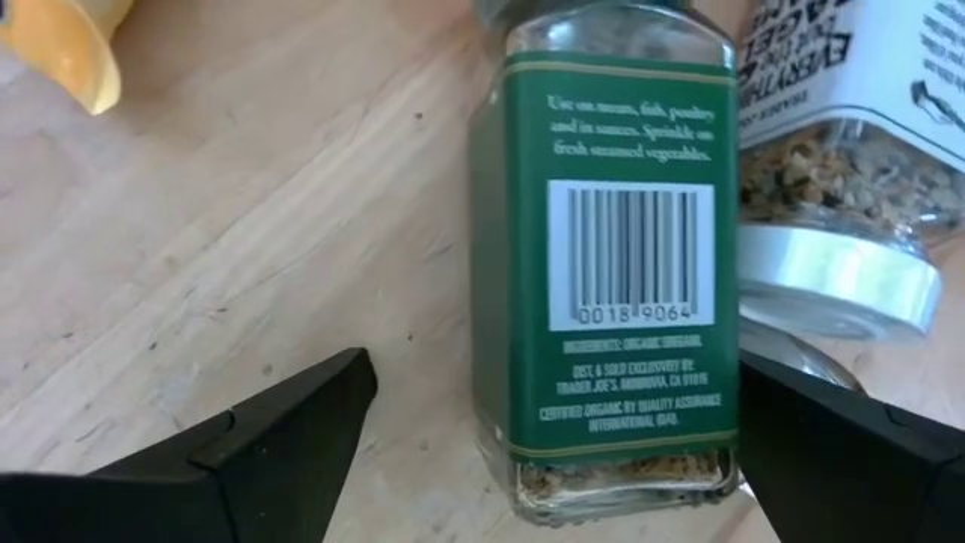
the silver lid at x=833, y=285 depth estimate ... 8 centimeters.
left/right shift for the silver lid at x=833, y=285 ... 5 centimeters right.
